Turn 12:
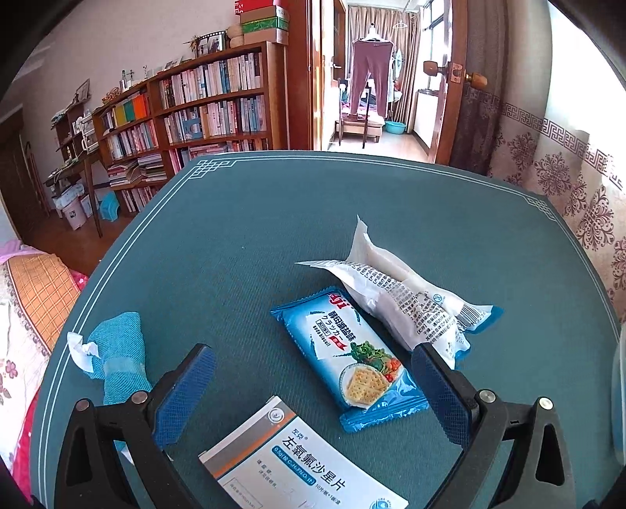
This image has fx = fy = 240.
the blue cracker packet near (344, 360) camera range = 13.4 cm
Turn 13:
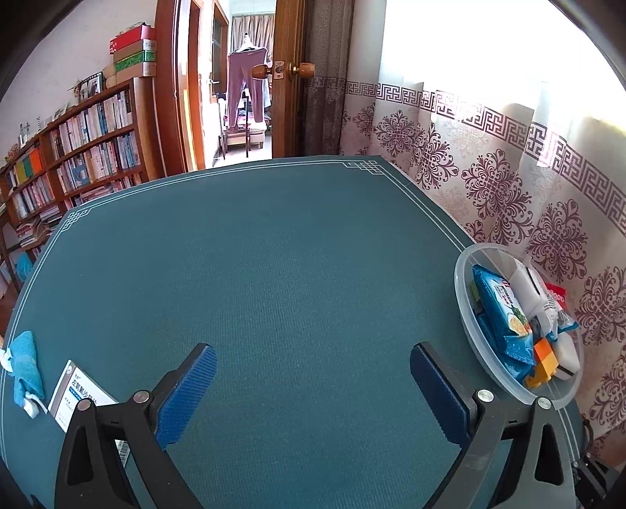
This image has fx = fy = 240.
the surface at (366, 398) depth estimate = 16.3 cm
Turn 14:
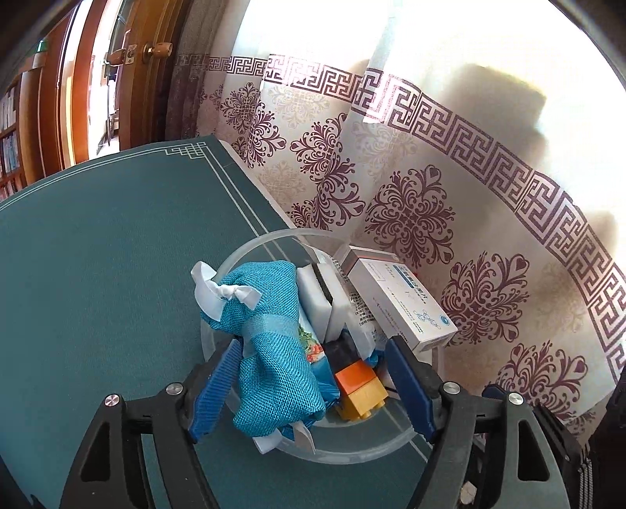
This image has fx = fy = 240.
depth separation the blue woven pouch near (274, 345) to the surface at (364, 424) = 5.7 cm
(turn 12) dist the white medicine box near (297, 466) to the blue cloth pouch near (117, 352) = 13.7 cm
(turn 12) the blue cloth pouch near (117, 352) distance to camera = 11.9 cm
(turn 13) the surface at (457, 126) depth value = 30.3 cm
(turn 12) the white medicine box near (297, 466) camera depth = 9.5 cm
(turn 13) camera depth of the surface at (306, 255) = 26.4 cm
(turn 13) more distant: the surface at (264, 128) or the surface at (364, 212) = The surface at (264, 128)
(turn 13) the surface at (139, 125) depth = 78.9 cm
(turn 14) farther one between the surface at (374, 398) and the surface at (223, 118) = The surface at (223, 118)
